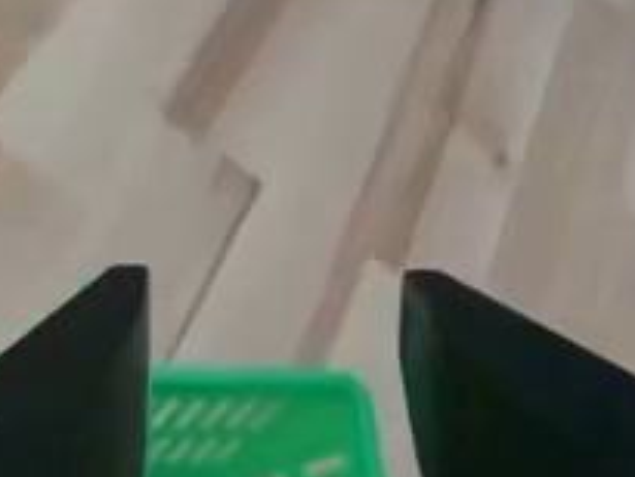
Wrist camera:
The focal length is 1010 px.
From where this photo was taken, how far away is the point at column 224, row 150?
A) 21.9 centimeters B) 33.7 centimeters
B)
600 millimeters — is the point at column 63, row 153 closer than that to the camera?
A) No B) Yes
B)
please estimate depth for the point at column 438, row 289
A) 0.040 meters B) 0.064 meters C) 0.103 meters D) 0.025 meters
C)
